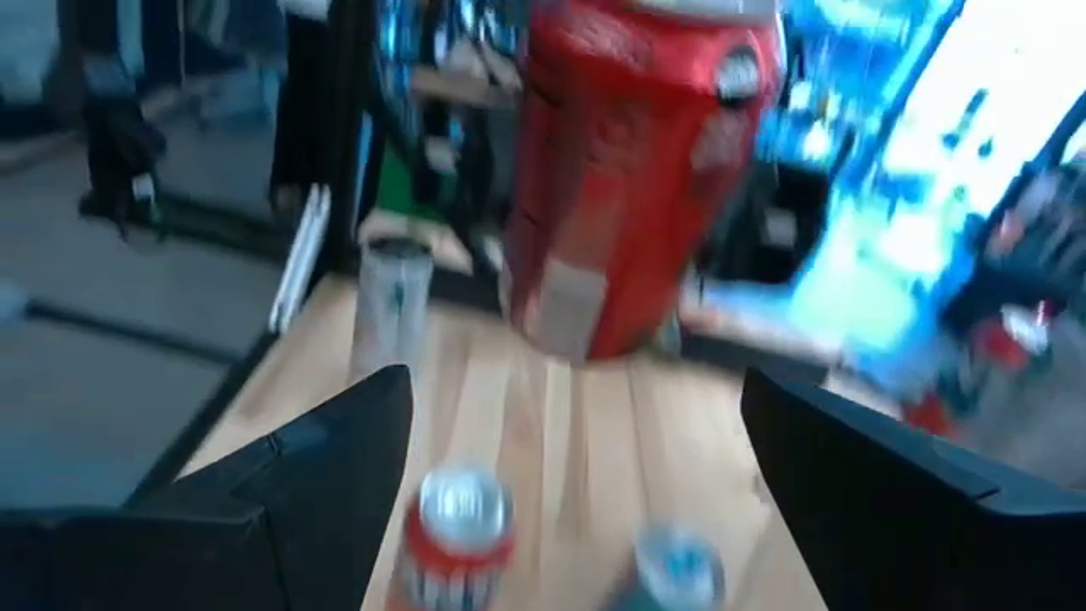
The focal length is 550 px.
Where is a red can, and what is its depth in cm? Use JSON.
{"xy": [642, 170], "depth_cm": 14.1}
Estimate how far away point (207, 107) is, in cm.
297.9
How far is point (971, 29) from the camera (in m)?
3.465
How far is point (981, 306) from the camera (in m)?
2.927
